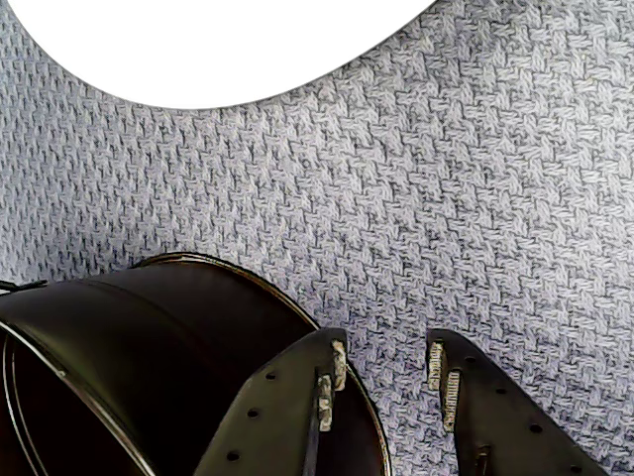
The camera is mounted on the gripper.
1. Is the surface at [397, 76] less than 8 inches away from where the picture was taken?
yes
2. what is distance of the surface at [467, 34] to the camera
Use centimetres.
14.0
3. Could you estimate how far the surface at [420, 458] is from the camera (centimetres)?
17.4
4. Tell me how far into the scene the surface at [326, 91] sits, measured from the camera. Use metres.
0.161
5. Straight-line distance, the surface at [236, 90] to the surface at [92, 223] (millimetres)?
105
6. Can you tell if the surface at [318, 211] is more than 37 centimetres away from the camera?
no
